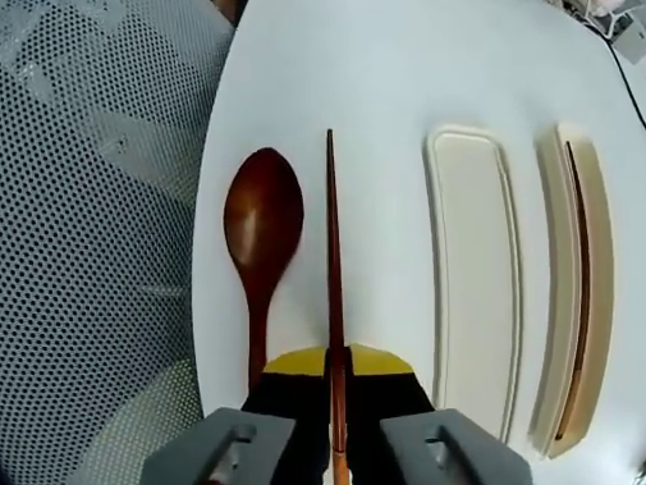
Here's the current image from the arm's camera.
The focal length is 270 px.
Let me know the depth of the white table at [357, 55]. 15.6 centimeters
How far from the camera would you say pixel [539, 318] is? 12.6 centimeters
Which is farther away in this picture, pixel [409, 30] or the wooden spoon at [259, 234]? Pixel [409, 30]
Is distance camera to the cutlery case at [468, 273] smaller than 20 centimeters? Return a boolean. True
Determine whether pixel [546, 223] is positioned at a distance of less than 9 centimeters from the camera. Return a boolean. False
Estimate the camera's range to pixel [429, 239]. 13.6 centimeters
Range to pixel [454, 149]? 14.2 centimeters
